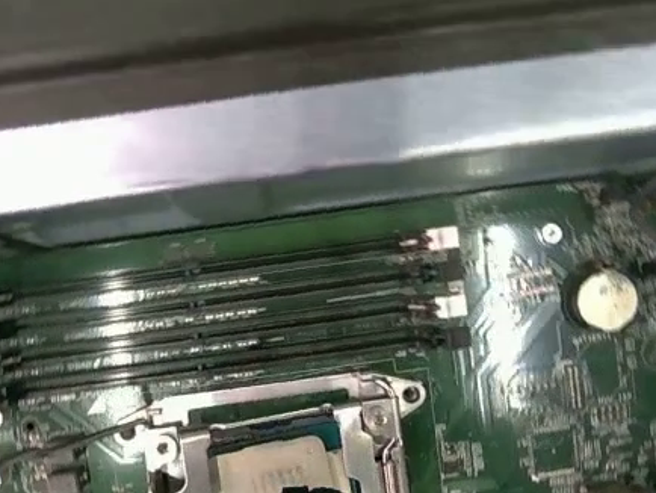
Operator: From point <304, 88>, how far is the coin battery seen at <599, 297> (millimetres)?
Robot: 178 mm
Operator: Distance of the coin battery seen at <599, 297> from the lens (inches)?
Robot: 7.9 in
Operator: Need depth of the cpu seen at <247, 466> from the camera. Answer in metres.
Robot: 0.185 m
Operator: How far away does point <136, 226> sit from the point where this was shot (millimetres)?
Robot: 187 mm
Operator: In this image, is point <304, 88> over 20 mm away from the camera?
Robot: yep
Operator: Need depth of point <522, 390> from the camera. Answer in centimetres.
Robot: 20.3 cm
